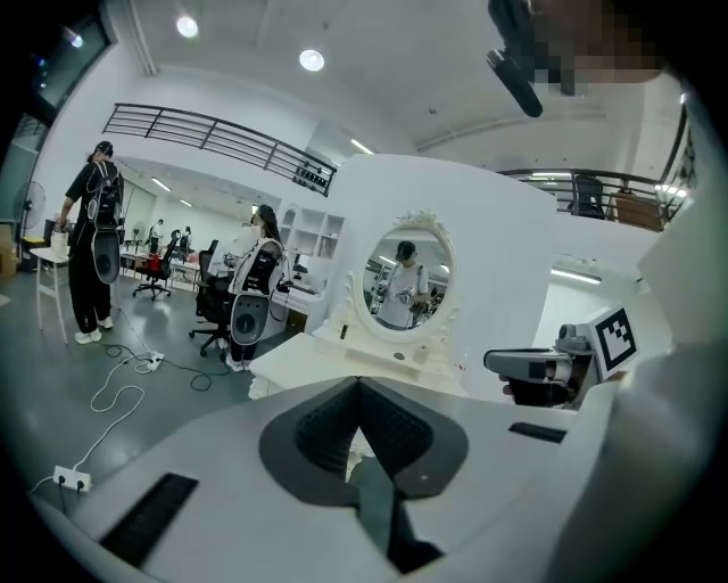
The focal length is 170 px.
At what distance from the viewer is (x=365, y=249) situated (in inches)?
34.70

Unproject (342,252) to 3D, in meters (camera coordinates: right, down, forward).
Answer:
(-0.222, -0.487, 2.139)

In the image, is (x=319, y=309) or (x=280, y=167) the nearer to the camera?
(x=319, y=309)

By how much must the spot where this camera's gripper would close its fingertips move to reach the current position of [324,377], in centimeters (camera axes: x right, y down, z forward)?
(-15.0, 29.1, 52.3)

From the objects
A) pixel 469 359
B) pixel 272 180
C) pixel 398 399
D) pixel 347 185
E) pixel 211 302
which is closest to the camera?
pixel 398 399

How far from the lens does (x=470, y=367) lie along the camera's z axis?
0.84 meters

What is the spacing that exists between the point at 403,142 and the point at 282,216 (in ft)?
16.31

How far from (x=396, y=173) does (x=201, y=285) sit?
2.44 meters

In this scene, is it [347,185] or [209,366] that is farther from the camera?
[347,185]

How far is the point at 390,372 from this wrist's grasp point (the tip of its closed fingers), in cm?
78.3

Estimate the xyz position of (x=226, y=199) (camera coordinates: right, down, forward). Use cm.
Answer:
(-330.4, -225.2, 333.2)

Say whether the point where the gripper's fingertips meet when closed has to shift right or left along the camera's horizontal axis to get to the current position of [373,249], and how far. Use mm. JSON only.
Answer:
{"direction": "right", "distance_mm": 60}

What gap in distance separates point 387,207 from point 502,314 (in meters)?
1.49

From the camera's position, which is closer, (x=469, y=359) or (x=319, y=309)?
(x=469, y=359)

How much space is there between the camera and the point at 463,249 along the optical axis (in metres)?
1.04

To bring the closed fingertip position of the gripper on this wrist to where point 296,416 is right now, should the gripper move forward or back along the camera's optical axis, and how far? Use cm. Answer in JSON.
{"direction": "back", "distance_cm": 5.0}

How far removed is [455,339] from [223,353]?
84.46 inches

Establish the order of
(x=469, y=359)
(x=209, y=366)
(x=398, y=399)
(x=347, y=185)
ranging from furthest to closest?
1. (x=347, y=185)
2. (x=209, y=366)
3. (x=469, y=359)
4. (x=398, y=399)

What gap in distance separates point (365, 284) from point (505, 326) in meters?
0.83

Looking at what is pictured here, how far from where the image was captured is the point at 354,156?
9.563 ft

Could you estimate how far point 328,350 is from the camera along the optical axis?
0.80 meters

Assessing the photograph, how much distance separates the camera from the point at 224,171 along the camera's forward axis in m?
2.47

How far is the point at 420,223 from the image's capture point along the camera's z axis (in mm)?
830

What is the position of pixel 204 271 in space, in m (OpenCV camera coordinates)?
(-1.706, -0.209, 1.492)

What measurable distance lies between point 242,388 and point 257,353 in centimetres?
58.0

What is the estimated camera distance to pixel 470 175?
1133 mm

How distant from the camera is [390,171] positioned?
1.94 meters
